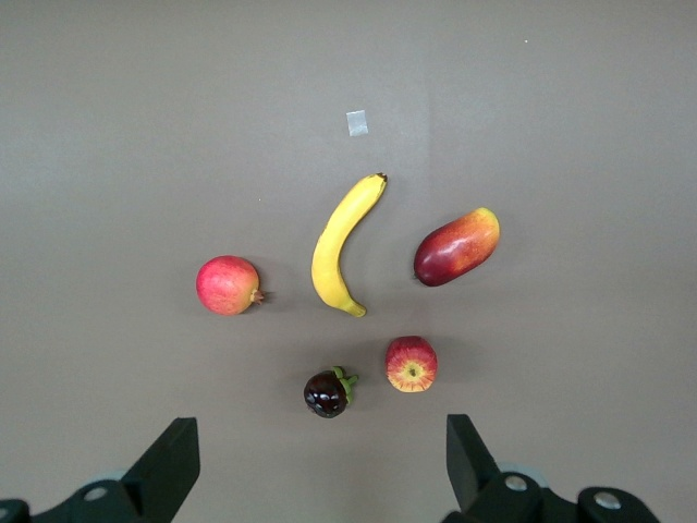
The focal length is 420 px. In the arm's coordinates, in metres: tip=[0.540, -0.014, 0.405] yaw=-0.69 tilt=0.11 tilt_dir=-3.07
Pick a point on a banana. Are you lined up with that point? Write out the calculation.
Banana: pixel (359, 201)
Going straight down, the gripper lands at: (368, 262)
Offset right in the picture: about -0.008 m
Offset up in the picture: about 0.082 m
Picture right, in the arm's axes = (cos(yaw), sin(yaw)) = (cos(-0.69), sin(-0.69)) = (0.771, -0.637)
Picture up, in the arm's axes = (-sin(yaw), cos(yaw)) = (0.637, 0.771)
Move = offset right * picture right + offset up * picture up = -0.008 * (0.771, -0.637) + 0.082 * (0.637, 0.771) = (0.046, 0.068) m
Goal = tip + move = (0.540, -0.014) + (0.046, 0.068) = (0.586, 0.054) m
Length of the move = sqrt(0.046^2 + 0.068^2) = 0.082 m
Lined up (within 0.02 m)? 0.082 >= 0.02, so no
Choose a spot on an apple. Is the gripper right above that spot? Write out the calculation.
Apple: pixel (410, 359)
Going straight down, the gripper lands at: (368, 262)
Offset right in the picture: about 0.052 m
Offset up in the picture: about -0.112 m
Picture right, in the arm's axes = (cos(yaw), sin(yaw)) = (cos(-0.69), sin(-0.69)) = (0.771, -0.637)
Picture up, in the arm's axes = (-sin(yaw), cos(yaw)) = (0.637, 0.771)
Move = offset right * picture right + offset up * picture up = 0.052 * (0.771, -0.637) + (-0.112) * (0.637, 0.771) = (-0.031, -0.119) m
Goal = tip + move = (0.540, -0.014) + (-0.031, -0.119) = (0.509, -0.133) m
Length of the move = sqrt((-0.031)^2 + (-0.119)^2) = 0.123 m
Lined up (within 0.02 m)? 0.123 >= 0.02, so no
